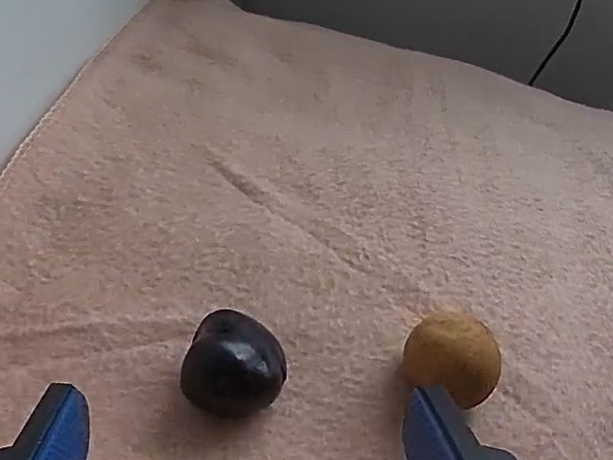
(1) Is the small tan fruit at (450, 357) closer to the image's right edge than to its left edge?
Solution: yes
(2) After a horizontal mirror of the image, is the dark purple fruit at (233, 376) found to the right or left of the small tan fruit at (450, 357)?
Solution: right
